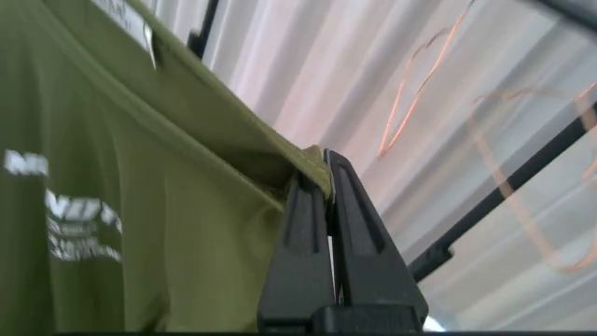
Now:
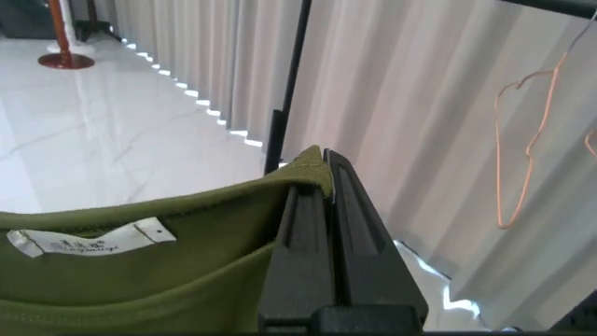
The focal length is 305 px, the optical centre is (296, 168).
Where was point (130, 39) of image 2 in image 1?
out of view
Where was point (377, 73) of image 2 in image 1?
[311, 27]
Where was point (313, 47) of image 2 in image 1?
out of view
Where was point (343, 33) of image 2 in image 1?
out of view
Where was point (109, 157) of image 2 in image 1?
out of view
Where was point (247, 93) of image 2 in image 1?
[171, 24]
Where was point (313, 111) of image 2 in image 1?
[242, 57]
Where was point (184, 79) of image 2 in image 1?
out of view
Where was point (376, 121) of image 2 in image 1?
[303, 78]
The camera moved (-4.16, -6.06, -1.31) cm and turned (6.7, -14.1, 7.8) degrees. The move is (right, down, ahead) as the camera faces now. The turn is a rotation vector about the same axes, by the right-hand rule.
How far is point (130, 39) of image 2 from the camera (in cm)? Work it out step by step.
Match in image 1: out of view, so can't triangulate
Depth ≈ 314.9 cm
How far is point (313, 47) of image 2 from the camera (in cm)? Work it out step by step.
Match in image 1: out of view, so can't triangulate
Depth ≈ 157.0 cm
